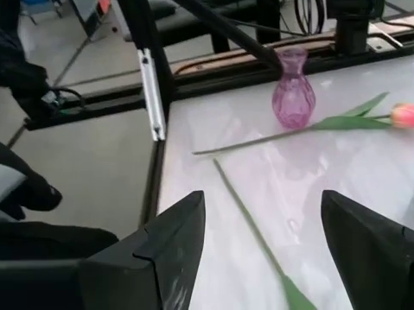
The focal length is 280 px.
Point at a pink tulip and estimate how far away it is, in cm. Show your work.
Pixel: (408, 115)
Edges: (410, 103), (410, 128)
Size in pixels = 128 - 103 = 25 px
Real size ≈ 3.2 cm
Depth = focal length × real size / size in pixels = 280 × 3.2 / 25 = 35.8 cm
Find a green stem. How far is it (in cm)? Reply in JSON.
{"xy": [251, 225], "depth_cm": 31.1}
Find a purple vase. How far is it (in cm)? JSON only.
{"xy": [293, 89], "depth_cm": 37.7}
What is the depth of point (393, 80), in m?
0.468
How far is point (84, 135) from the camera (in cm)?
205.6
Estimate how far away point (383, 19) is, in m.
0.629
